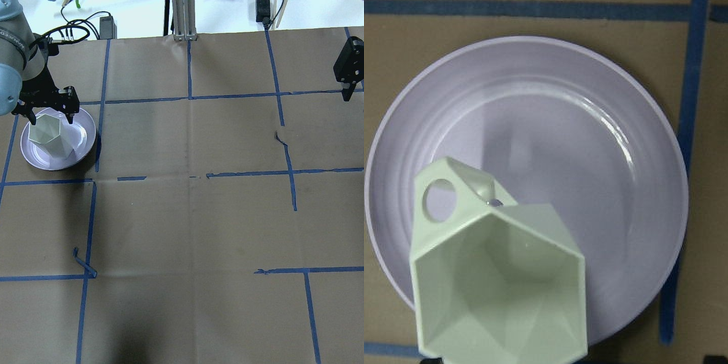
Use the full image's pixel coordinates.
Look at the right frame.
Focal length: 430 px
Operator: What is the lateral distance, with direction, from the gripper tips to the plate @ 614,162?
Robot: Right by 3.3 cm
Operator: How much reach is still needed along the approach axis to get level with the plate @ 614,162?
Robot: 11.9 cm
